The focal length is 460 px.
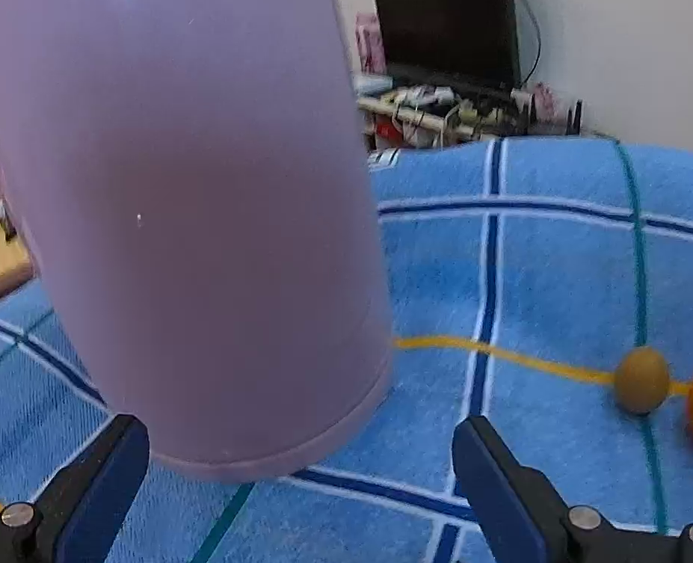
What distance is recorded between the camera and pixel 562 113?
1.260 meters

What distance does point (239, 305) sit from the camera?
120 millimetres

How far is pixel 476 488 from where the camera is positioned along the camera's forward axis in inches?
3.80

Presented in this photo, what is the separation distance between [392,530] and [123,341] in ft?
0.331

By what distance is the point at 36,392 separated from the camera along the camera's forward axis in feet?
0.574

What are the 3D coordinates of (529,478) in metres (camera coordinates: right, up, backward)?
(0.039, -0.040, -0.084)

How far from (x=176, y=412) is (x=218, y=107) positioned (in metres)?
0.093

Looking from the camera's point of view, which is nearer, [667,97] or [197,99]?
[197,99]

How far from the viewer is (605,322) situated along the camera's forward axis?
179 millimetres

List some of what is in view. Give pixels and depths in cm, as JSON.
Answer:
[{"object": "lilac jug", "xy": [159, 141], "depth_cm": 9.4}]

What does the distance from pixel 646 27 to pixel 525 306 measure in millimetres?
1360

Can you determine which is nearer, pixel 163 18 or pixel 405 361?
pixel 163 18

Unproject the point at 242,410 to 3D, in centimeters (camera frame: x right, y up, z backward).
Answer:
(-3.2, -4.0, -13.7)

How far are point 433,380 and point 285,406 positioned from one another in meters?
0.066

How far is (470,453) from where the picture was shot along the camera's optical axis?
10.2 cm

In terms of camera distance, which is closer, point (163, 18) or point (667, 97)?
point (163, 18)

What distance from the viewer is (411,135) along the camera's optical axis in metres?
1.733

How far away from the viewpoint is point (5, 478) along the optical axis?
0.464 ft
